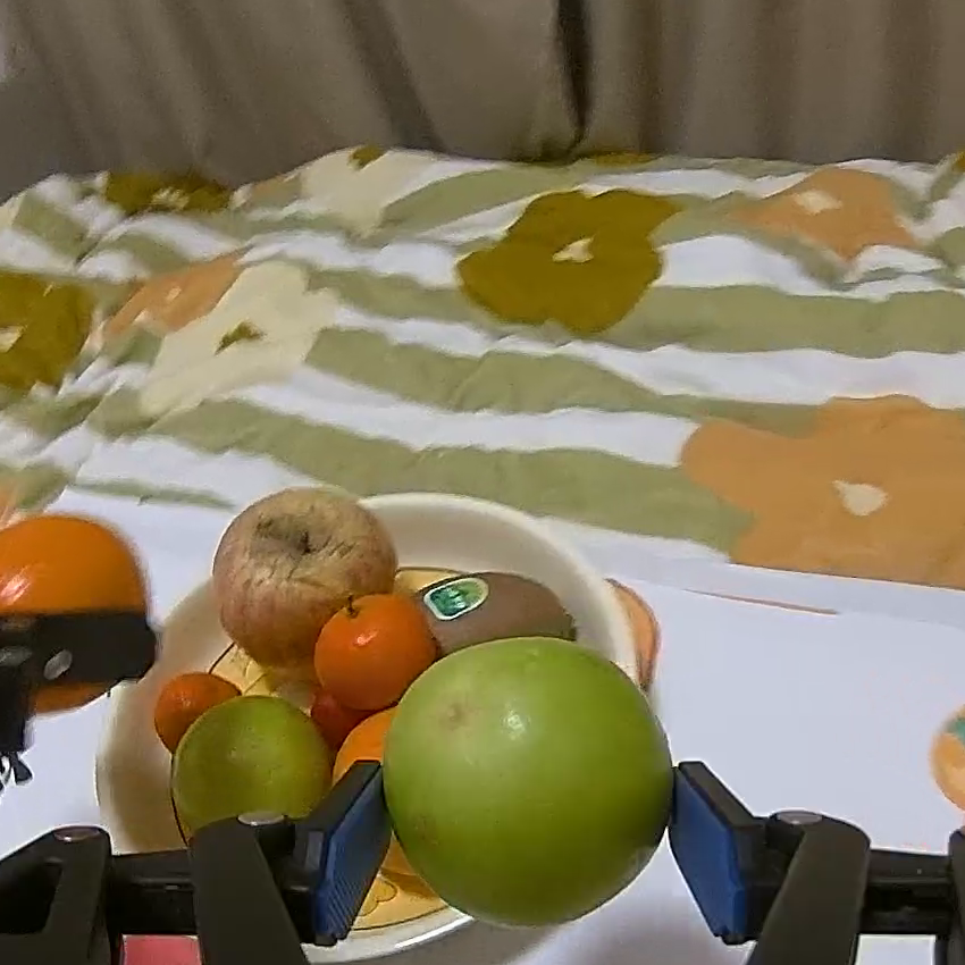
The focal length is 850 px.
[request] Does the width of the large green apple @ (523, 758) exceed 0.74 inches? True or false?
[reply] True
[request] For my depth test, please say which of the white bowl @ (449, 533) and the large orange @ (44, 563) is the farther object.
[reply] The white bowl
[request] Between the wrinkled apple @ (296, 553) and the large green apple @ (523, 758), which is further from where the shot was taken?
[reply] The wrinkled apple
